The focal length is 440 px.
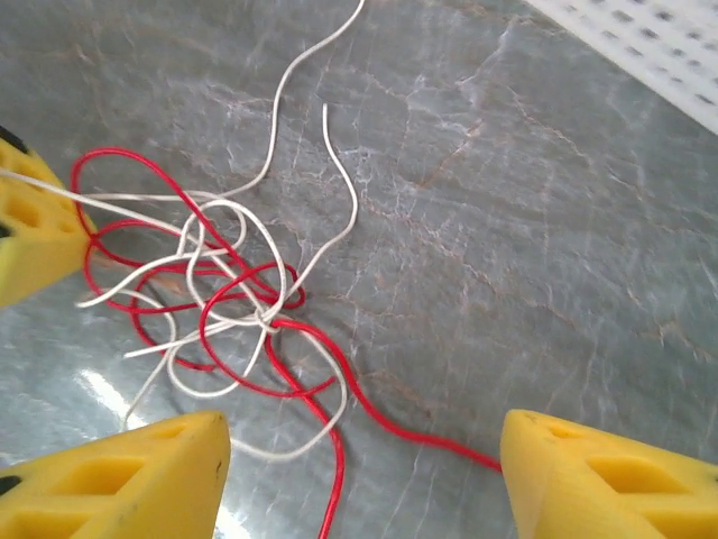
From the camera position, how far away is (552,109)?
0.617ft

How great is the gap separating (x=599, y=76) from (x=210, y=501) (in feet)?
0.697

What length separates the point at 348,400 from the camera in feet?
0.551

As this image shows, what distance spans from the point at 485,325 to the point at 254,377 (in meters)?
0.093

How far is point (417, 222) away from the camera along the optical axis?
0.594 feet

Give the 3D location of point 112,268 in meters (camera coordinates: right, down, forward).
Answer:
(-0.107, 0.001, 0.186)

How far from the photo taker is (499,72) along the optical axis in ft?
0.635

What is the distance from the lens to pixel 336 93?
19.7cm

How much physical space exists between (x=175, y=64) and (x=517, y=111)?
0.522 feet

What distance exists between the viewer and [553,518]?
0.070m

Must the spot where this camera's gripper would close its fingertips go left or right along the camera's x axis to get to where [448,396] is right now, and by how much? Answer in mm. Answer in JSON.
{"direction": "right", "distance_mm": 32}

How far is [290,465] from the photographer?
16.4 centimetres

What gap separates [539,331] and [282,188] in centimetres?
12.0

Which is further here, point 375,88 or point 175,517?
point 375,88

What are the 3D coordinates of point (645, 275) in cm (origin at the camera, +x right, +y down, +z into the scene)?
(11.1, 0.4, 17.0)

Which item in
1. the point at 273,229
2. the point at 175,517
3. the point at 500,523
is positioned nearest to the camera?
the point at 175,517

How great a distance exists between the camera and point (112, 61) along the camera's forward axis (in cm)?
20.9

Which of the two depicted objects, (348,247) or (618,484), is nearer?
(618,484)

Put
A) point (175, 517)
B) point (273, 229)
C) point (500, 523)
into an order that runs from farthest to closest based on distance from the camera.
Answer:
1. point (273, 229)
2. point (500, 523)
3. point (175, 517)

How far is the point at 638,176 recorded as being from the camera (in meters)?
0.179

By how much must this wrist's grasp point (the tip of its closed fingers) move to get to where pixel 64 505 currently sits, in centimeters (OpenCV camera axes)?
(-4.0, -0.3, -3.5)

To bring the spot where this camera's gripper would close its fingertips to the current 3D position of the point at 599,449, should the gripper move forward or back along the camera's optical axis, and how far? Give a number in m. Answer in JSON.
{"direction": "back", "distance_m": 0.022}

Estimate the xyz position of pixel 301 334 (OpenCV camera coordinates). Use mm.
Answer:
(-25, 27, 174)

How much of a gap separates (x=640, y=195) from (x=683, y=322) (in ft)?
0.172

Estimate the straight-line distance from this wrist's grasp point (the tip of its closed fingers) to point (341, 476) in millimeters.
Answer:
80

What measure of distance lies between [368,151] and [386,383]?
0.097 meters

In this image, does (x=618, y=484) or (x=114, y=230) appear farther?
(x=114, y=230)
